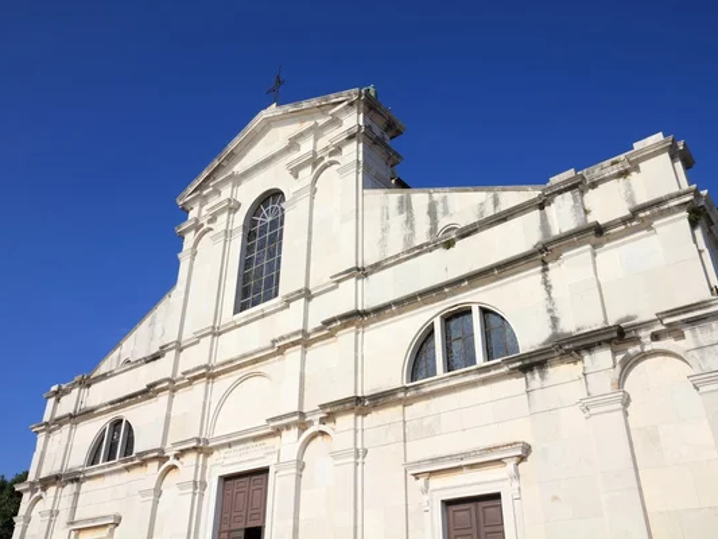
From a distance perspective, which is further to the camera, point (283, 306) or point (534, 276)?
point (283, 306)

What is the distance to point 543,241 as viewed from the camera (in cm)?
1157

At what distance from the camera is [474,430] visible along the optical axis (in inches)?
445

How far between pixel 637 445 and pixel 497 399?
242 cm

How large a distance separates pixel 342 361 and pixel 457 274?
3.02 m

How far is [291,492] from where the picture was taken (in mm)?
13072

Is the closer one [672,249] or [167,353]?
[672,249]

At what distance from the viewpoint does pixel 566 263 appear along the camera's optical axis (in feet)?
37.3

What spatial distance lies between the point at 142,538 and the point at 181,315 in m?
6.02

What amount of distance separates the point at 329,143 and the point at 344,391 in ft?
22.9

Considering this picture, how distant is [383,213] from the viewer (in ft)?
49.6

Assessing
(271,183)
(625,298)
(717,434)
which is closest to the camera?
(717,434)

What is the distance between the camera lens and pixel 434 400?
39.5ft

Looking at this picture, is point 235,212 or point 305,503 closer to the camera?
point 305,503

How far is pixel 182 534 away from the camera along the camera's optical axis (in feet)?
48.0

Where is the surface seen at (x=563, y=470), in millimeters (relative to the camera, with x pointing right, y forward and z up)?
(3112, 9947, -3062)

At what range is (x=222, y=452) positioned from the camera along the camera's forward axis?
15.2 m

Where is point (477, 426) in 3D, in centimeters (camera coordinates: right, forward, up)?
(205, 1129, -271)

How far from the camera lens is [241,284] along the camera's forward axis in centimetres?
1802

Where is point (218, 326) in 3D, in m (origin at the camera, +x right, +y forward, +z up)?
(-3.74, 17.31, -1.53)

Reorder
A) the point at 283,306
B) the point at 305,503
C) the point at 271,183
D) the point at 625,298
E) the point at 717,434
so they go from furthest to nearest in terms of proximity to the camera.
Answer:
the point at 271,183
the point at 283,306
the point at 305,503
the point at 625,298
the point at 717,434

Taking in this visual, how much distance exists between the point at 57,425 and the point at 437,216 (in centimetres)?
1455

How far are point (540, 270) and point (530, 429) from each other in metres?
2.85
